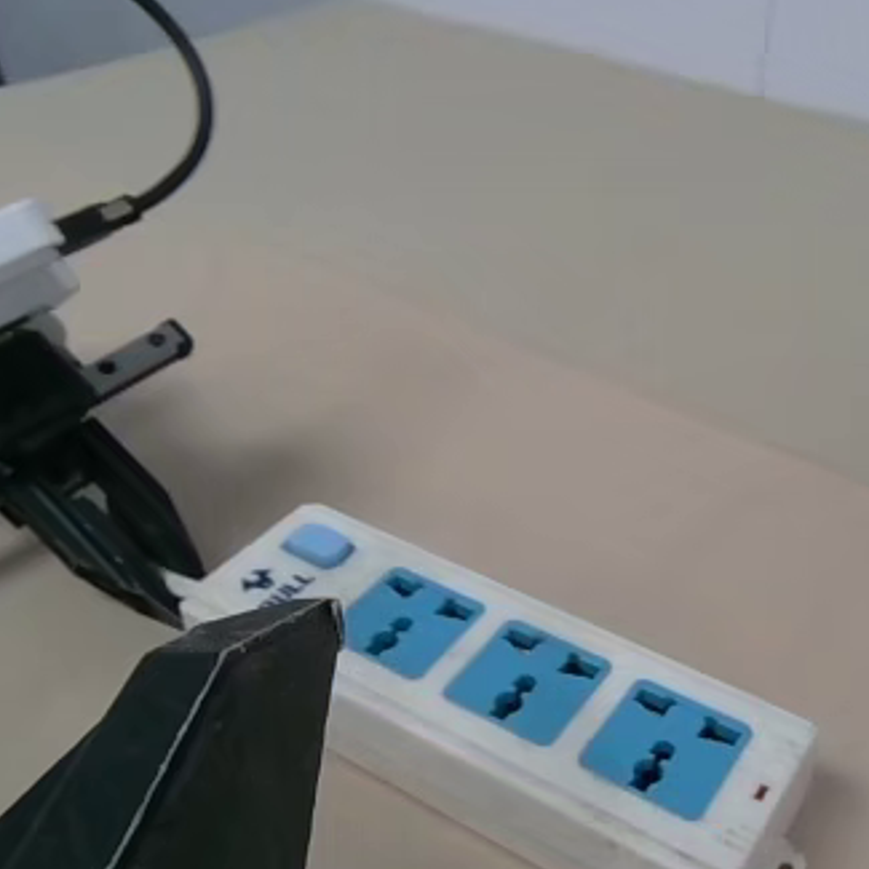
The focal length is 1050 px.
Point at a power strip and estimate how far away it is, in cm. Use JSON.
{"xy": [643, 779], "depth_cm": 26.0}
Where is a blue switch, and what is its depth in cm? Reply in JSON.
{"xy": [316, 544], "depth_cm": 31.6}
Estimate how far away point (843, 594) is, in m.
0.35
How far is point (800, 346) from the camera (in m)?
0.49
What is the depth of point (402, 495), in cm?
39.3
